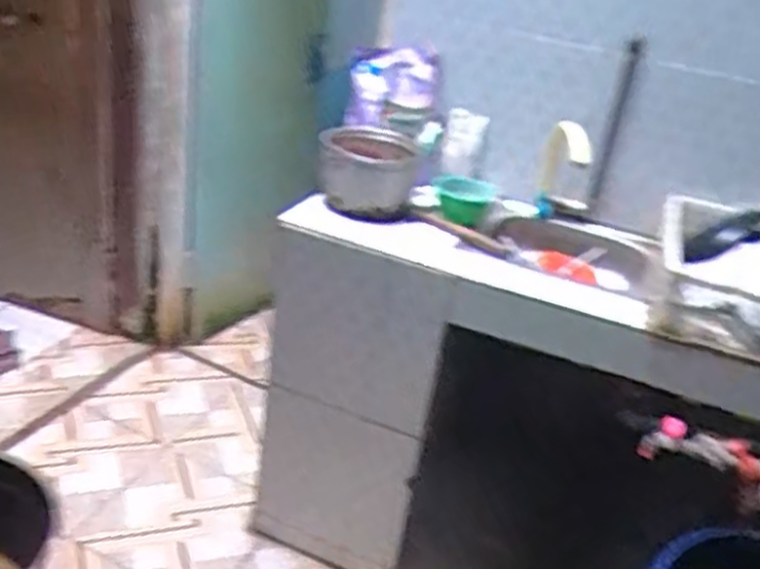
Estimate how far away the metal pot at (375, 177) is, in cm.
179.5
